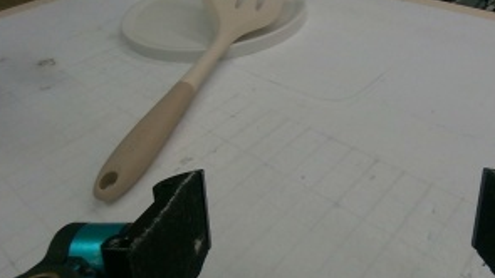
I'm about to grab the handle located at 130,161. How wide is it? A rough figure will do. 2 cm
